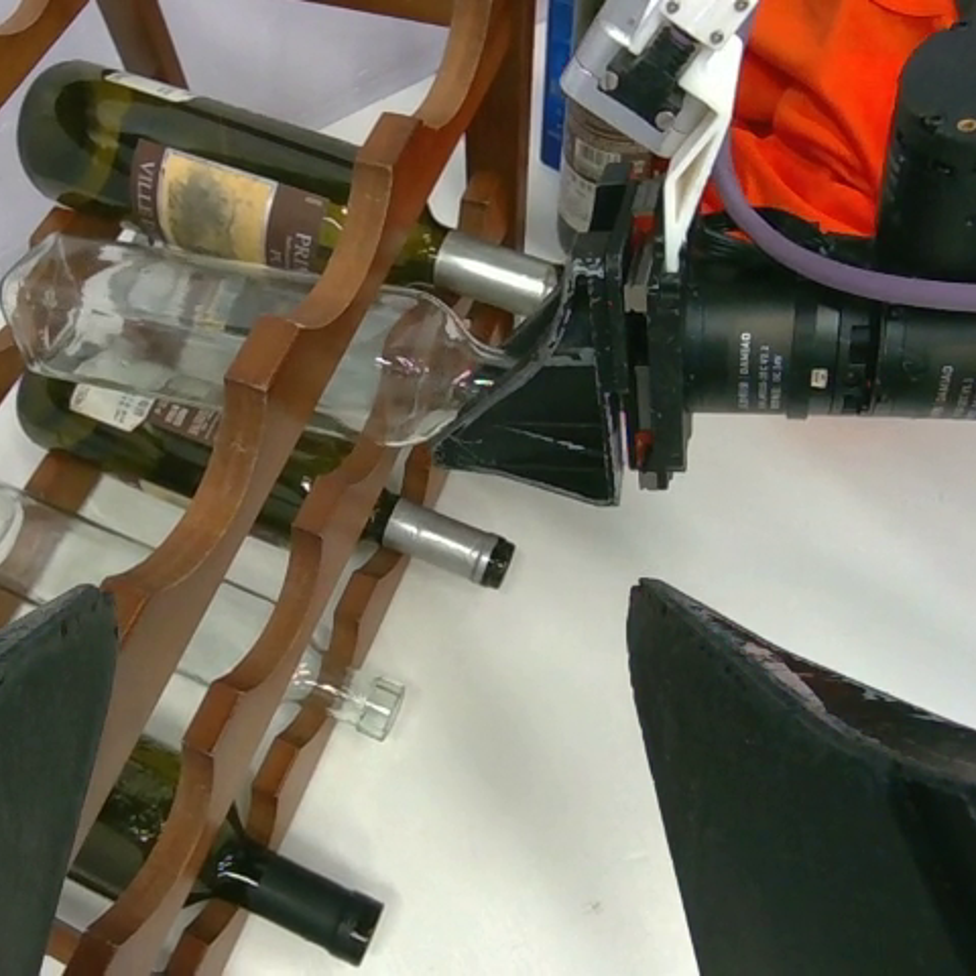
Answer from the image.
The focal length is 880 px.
Swinging the camera to the left, is the wine bottle located at <141, 436> lost from view later or earlier than the middle of the current shot?

later

To keep the wine bottle located at <141, 436> in view, which half of the photo should you cover, the left or right?

right

